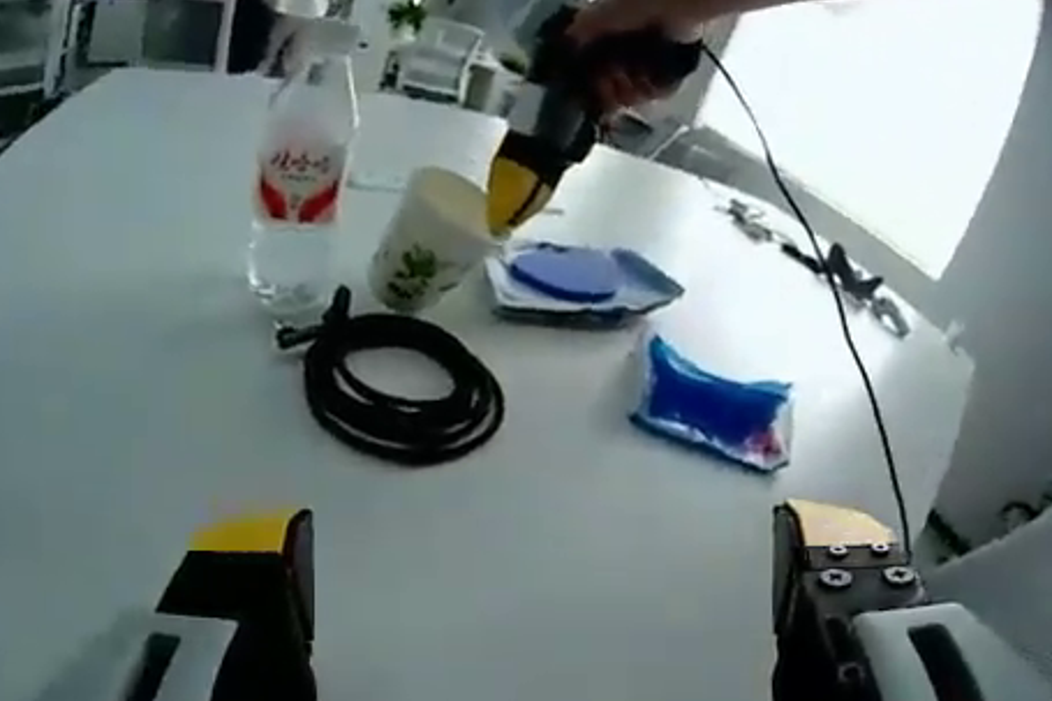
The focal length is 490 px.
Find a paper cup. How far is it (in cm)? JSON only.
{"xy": [438, 239], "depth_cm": 29.8}
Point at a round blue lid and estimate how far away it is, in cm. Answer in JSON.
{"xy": [556, 269], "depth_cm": 44.4}
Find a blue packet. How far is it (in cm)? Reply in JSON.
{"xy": [690, 406], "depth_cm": 33.1}
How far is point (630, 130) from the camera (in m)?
2.79
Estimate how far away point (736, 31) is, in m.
2.51
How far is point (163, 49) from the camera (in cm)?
140.5
